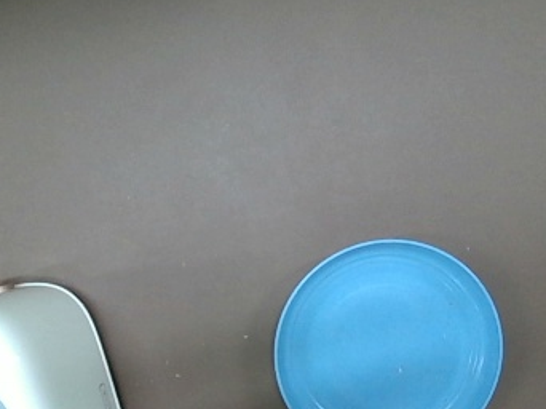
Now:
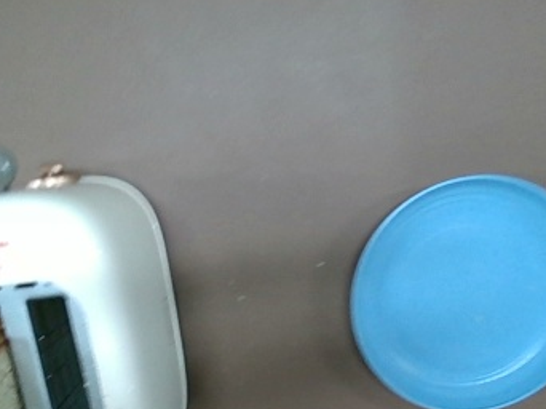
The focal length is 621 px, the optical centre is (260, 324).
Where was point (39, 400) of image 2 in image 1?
out of view
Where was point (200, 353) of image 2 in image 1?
out of view
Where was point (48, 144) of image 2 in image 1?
out of view
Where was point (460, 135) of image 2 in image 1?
[355, 206]
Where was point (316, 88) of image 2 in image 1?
[219, 181]
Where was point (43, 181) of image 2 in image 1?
out of view
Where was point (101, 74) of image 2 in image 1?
[29, 192]
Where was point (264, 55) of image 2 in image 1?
[169, 158]
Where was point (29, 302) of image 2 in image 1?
out of view
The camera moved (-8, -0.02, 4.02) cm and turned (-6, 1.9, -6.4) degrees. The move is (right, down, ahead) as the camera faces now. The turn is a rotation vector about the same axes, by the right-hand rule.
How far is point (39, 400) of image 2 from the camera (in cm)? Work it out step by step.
Same point in image 1: out of view, so can't triangulate
Depth ≈ 38.7 cm
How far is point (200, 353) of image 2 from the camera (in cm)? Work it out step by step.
Same point in image 1: out of view, so can't triangulate
Depth ≈ 54.3 cm
